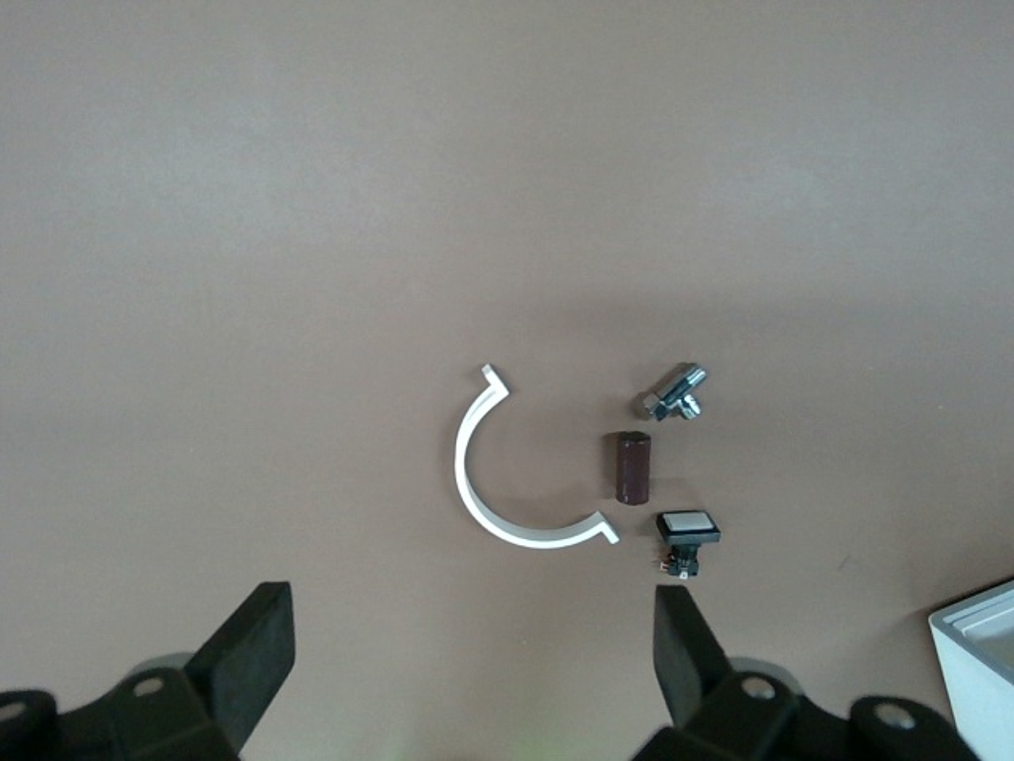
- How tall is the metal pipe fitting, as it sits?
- 1.8 cm
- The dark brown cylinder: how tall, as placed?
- 2.1 cm
